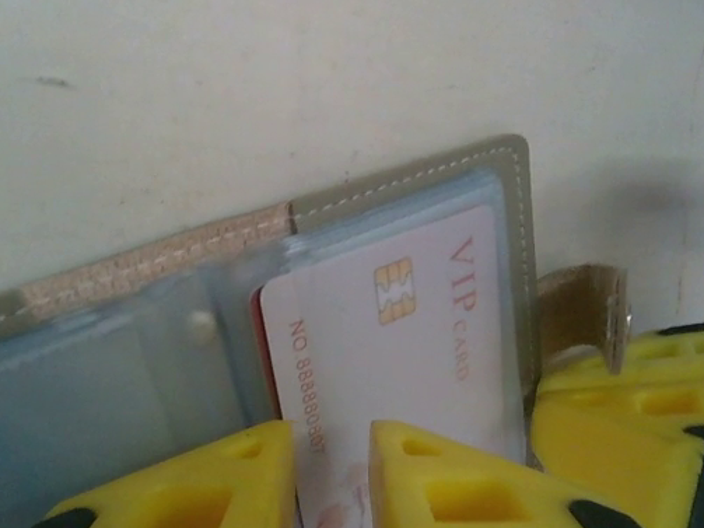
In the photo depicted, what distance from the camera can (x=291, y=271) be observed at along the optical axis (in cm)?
9.3

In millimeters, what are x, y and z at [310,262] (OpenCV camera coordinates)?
(-7, 0, 95)

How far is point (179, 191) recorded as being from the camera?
3.39 inches

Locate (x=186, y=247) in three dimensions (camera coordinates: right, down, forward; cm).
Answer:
(-2.6, -0.3, 8.6)

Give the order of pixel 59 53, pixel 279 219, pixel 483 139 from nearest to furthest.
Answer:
pixel 59 53
pixel 279 219
pixel 483 139

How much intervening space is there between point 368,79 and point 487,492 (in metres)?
0.071

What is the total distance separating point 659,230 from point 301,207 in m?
0.122

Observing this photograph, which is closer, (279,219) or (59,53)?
(59,53)

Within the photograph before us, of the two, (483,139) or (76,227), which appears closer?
(76,227)

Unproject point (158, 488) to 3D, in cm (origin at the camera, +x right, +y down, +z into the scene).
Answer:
(-2.5, 2.9, 7.0)

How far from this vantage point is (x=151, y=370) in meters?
0.086

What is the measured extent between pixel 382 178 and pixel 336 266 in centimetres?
2.1

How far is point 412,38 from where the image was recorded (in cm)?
10.4

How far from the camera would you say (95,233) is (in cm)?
8.0

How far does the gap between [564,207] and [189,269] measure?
9.7 centimetres

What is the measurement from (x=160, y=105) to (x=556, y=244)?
0.335 ft

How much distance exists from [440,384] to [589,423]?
31 mm

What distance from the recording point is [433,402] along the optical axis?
11.8 cm

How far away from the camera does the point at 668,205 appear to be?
167mm

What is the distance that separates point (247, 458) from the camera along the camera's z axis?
0.254ft

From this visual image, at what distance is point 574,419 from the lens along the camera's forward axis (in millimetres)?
119

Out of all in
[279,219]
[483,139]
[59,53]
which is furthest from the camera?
[483,139]
